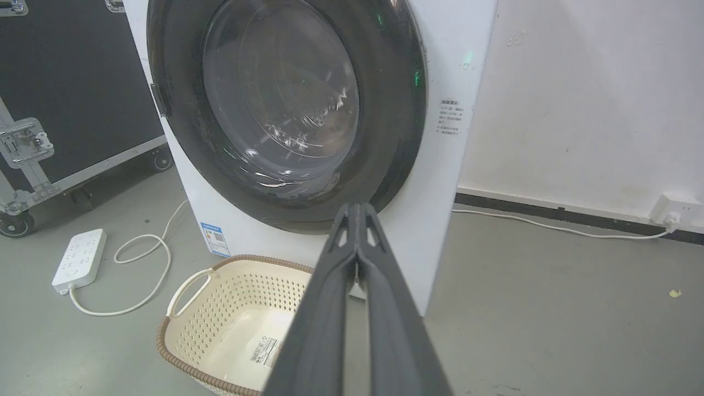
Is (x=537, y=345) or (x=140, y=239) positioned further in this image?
(x=140, y=239)

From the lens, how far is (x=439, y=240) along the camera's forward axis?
47.5 cm

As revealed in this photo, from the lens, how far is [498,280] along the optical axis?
2.355 feet

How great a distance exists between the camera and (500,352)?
55.8 centimetres

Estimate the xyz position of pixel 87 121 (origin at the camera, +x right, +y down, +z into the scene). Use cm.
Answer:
(-93.6, -26.5, 91.7)

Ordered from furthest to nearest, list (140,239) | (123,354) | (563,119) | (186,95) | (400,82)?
(140,239)
(563,119)
(123,354)
(186,95)
(400,82)

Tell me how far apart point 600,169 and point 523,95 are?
334 millimetres

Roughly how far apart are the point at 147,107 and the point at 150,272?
755 millimetres

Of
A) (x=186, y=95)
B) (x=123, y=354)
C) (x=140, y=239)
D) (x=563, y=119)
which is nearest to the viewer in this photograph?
(x=186, y=95)

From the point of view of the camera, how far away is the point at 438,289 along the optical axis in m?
0.700

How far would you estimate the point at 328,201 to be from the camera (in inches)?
18.38

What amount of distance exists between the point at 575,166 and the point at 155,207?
58.65 inches

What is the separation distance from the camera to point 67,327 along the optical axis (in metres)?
0.606

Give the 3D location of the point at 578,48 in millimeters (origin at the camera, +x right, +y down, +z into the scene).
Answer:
(604, -391, 677)

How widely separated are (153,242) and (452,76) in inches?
38.54

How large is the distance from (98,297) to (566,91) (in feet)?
4.576

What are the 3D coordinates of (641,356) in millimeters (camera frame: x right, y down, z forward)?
(624, 345, 527)

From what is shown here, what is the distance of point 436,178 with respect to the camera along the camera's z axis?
41.5cm

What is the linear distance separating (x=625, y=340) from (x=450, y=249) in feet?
1.426

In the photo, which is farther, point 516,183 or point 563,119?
point 516,183

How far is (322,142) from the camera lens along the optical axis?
498mm

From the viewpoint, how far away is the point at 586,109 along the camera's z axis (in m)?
0.736

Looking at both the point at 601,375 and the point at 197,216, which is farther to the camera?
the point at 197,216
